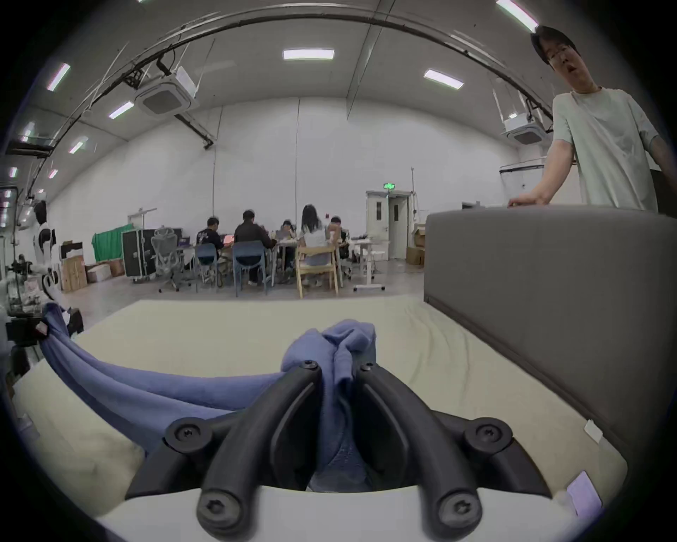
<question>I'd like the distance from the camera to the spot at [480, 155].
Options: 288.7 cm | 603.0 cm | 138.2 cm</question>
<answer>603.0 cm</answer>
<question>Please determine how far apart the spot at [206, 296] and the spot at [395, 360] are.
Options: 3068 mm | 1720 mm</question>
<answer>3068 mm</answer>
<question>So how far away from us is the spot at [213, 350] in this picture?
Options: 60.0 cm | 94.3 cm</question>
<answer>60.0 cm</answer>
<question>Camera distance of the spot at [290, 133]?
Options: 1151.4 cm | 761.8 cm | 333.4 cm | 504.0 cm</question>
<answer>504.0 cm</answer>
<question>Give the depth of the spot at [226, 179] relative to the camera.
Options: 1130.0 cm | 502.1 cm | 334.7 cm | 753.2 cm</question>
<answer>502.1 cm</answer>
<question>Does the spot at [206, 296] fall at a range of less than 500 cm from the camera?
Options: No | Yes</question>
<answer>Yes</answer>
